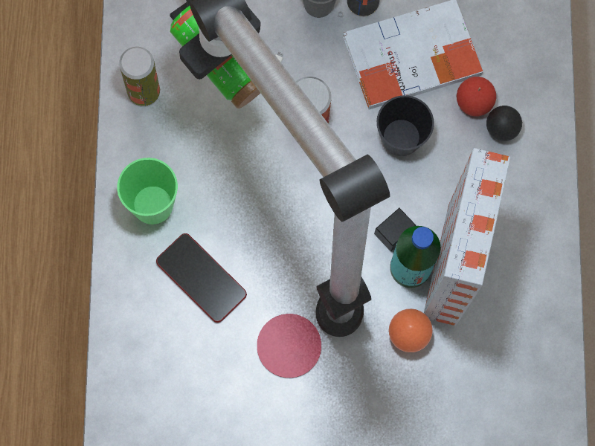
What's the spatial distance between the phone at (201, 277) and the book at (412, 53), in m?
Answer:
0.50 metres
Range to the phone at (201, 277), in m?
Answer:
2.31 metres
How far is the cup at (404, 124) located from the ball at (410, 330), in m?
Answer:
0.35 metres
Estimate depth: the ball at (410, 330). In m, please.
Answer:
2.23 metres
Quick one: depth of the book at (412, 53), in m?
Answer:
2.40 metres
How much distance separates the camera from pixel (489, 279), in m?
Answer:
2.32 metres
If you stretched a string from pixel (255, 3) straight to pixel (333, 298), how long would it be, in m?
Answer:
0.57 metres
